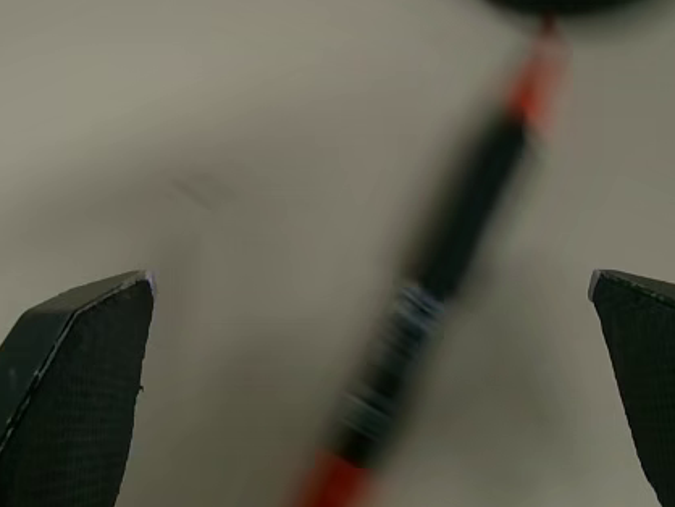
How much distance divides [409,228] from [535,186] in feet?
0.093

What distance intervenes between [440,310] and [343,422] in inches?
1.16

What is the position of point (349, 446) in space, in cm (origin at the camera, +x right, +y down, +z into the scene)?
(0.2, 3.7, 12.4)

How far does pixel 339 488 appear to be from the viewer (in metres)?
0.121

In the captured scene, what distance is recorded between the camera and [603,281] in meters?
0.101

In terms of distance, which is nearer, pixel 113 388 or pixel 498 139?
pixel 113 388

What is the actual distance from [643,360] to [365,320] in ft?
0.195

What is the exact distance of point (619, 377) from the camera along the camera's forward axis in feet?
0.317

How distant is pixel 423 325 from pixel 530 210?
0.112 feet

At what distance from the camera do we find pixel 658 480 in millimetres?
86

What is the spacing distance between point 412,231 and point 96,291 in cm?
7.6

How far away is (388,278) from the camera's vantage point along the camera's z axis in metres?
0.140

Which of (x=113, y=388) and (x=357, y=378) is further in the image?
(x=357, y=378)

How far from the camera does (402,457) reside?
12.3 cm

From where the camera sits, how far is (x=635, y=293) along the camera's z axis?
9.1cm

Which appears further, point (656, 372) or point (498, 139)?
point (498, 139)

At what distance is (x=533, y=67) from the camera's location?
15.2 cm

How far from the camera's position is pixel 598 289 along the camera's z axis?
102 mm

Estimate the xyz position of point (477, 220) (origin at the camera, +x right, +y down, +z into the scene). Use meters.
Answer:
(0.029, -0.007, 0.135)

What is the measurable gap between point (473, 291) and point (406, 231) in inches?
0.80

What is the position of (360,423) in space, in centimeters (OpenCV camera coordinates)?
(0.4, 3.3, 12.5)
